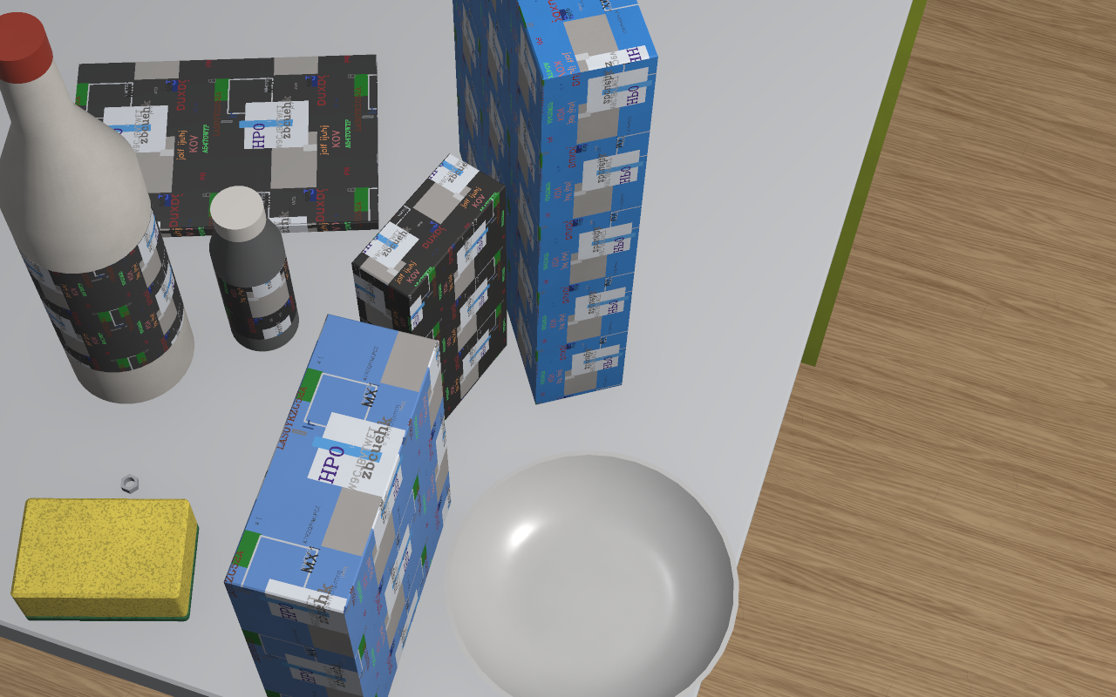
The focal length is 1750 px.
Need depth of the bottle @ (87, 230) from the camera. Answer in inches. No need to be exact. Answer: 36 in
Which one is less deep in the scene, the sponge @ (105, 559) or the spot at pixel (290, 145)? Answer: The sponge @ (105, 559)
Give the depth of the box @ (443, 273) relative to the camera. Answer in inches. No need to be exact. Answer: 37 in
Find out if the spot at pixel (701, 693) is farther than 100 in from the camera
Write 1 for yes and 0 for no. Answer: 0
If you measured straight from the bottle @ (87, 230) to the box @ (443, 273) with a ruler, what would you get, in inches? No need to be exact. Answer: 7 in
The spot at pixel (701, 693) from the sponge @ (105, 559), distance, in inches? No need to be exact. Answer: 35 in
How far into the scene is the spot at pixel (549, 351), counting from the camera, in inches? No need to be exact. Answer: 40 in
